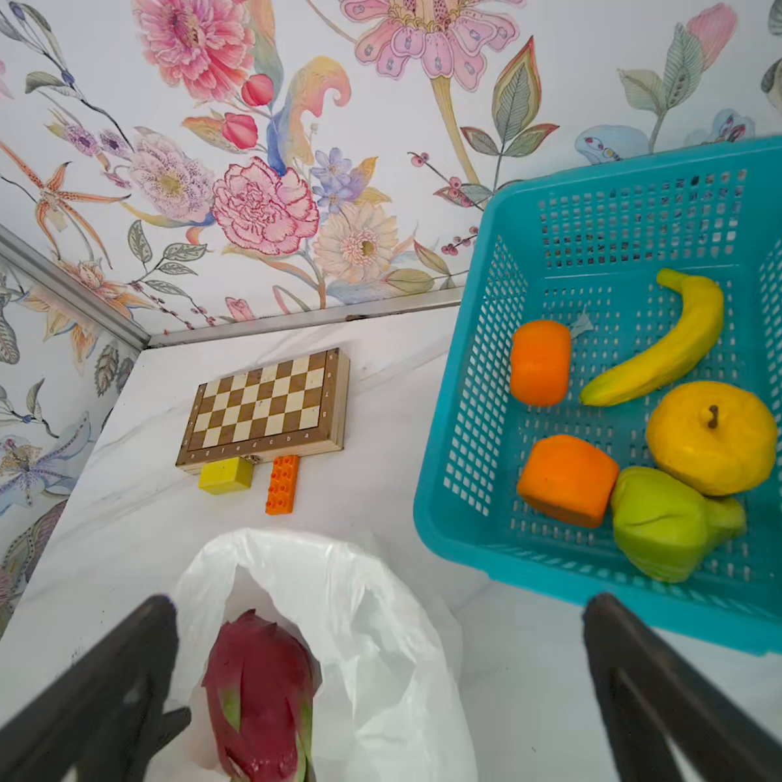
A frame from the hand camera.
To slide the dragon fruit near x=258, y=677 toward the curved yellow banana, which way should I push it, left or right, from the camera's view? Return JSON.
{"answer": "right"}

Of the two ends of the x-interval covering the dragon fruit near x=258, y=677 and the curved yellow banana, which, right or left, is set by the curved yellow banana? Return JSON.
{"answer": "right"}

